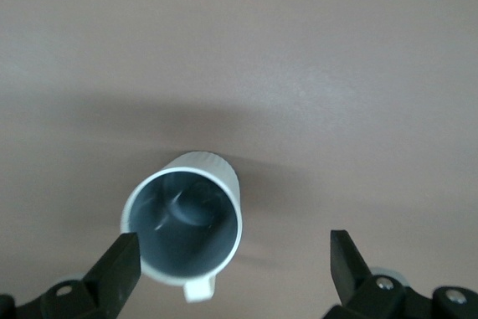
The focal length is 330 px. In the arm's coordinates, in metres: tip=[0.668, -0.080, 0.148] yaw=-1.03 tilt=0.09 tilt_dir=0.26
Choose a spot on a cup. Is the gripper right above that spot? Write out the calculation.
Cup: pixel (182, 212)
Spot straight below the gripper: (237, 212)
Offset right in the picture: about -0.051 m
Offset up in the picture: about -0.025 m
Picture right, in the arm's axes = (cos(yaw), sin(yaw)) = (cos(-1.03), sin(-1.03)) = (0.515, -0.857)
Picture up, in the arm's axes = (-sin(yaw), cos(yaw)) = (0.857, 0.515)
Move = offset right * picture right + offset up * picture up = -0.051 * (0.515, -0.857) + (-0.025) * (0.857, 0.515) = (-0.048, 0.031) m
Goal = tip + move = (0.668, -0.080) + (-0.048, 0.031) = (0.620, -0.049) m
Distance to move = sqrt((-0.048)^2 + 0.031^2) = 0.057 m
Lined up (within 0.02 m)? 0.057 >= 0.02, so no
